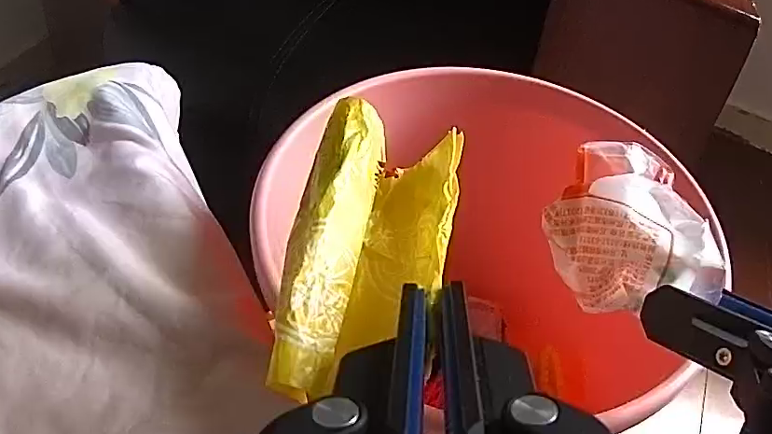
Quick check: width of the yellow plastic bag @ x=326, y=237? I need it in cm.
1.9 cm.

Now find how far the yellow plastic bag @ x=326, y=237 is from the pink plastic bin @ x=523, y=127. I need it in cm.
22.2 cm.

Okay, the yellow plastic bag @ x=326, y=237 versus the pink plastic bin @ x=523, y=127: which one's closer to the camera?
The yellow plastic bag.

